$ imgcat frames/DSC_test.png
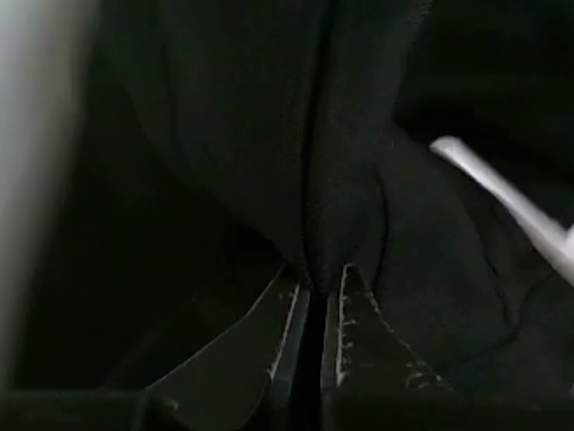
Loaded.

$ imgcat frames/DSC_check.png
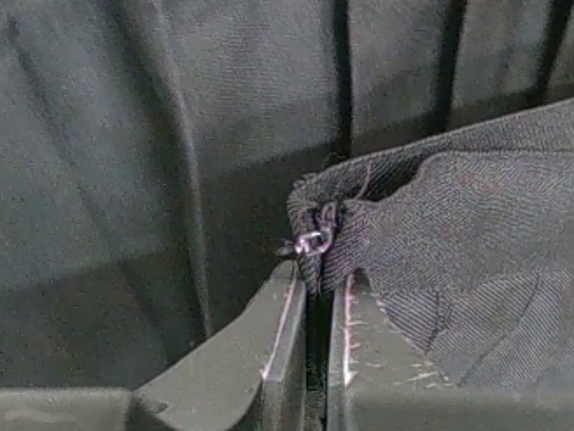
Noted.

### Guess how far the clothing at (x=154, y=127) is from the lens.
17.4 centimetres

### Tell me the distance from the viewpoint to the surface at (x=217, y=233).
19.1 centimetres

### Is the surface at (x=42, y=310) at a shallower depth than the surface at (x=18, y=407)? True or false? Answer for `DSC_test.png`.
false

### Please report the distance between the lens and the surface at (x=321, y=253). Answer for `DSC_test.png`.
13.0 centimetres

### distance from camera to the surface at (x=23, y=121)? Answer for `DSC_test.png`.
26.4 centimetres

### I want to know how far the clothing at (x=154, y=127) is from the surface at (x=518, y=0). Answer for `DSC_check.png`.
12.5 centimetres

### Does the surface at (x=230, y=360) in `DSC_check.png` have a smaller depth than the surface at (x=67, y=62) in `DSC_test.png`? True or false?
true

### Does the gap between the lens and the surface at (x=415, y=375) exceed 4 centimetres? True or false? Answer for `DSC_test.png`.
true

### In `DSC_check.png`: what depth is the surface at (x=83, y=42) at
16.0 centimetres

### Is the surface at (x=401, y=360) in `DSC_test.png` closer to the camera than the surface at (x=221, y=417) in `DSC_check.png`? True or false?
false

